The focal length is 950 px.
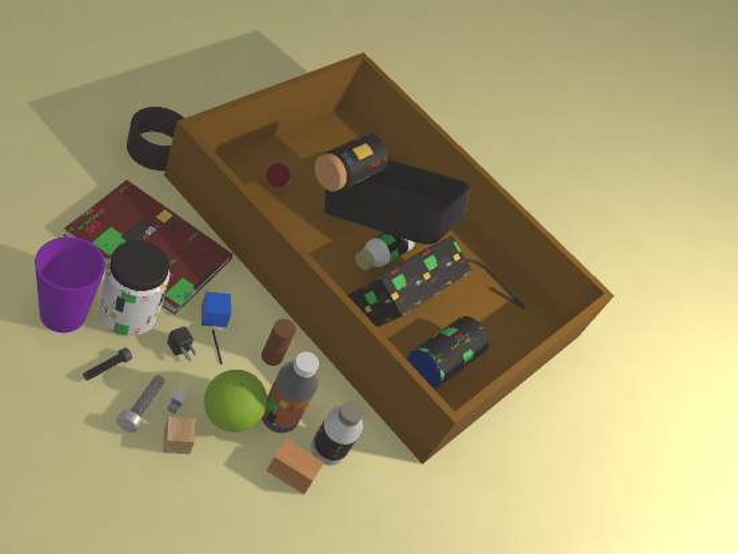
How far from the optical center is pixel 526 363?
1.34 metres

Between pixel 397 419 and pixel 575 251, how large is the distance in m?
0.56

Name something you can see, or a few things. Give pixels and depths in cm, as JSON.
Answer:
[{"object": "bottle", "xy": [338, 433], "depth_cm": 122.3}, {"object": "tray", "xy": [405, 194], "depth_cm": 158.5}, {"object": "plug", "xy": [180, 342], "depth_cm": 128.5}, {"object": "can", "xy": [449, 350], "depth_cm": 137.6}]

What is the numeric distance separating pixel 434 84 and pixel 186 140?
0.62 meters

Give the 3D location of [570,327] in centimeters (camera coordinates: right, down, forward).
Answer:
(30.1, 7.6, 141.0)

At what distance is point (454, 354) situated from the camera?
137.8cm

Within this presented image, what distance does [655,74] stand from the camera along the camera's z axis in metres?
2.15

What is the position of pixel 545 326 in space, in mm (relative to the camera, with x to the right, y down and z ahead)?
(290, 81, 1558)

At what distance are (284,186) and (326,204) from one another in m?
0.08

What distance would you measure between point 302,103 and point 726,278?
868mm

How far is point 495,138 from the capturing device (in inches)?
71.57

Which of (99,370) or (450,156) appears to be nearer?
(99,370)

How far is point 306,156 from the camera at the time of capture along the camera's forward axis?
1.61 m

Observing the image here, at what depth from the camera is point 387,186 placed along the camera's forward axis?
1.61 metres

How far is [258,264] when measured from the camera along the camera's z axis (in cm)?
141.0

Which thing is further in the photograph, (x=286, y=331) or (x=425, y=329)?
(x=425, y=329)

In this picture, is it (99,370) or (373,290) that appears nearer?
(99,370)

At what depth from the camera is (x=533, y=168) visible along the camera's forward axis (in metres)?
1.80
